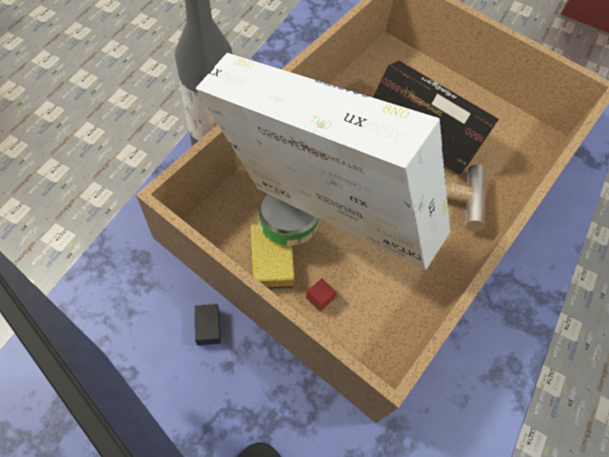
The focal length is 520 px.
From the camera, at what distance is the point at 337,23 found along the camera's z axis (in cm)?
82.0

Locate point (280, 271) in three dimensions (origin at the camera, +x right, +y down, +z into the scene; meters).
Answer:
(-0.033, 0.059, 0.704)

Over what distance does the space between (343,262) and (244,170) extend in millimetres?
216

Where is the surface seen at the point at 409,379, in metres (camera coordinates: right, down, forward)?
(0.113, 0.163, 0.566)

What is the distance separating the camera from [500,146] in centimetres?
87.8

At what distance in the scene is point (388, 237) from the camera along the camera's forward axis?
59.0 centimetres

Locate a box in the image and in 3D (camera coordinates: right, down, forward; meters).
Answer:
(336, 154), at (0.030, -0.071, 0.498)

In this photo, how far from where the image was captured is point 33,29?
1839 mm

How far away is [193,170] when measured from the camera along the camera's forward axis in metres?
0.704

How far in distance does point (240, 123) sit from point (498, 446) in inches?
19.84

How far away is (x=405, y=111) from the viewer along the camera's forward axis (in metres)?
0.471

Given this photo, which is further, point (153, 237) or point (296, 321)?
point (153, 237)

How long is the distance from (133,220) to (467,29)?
2.051 feet

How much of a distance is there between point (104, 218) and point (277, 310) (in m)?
1.075

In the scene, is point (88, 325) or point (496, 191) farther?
point (496, 191)

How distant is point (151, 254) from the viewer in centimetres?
73.9

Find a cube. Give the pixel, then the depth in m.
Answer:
[321, 294], 0.698 m

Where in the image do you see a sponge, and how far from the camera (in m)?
[271, 261], 0.710 m

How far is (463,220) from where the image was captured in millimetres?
804

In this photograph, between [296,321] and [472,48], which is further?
[472,48]

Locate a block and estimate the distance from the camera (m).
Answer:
(206,325), 0.671 m
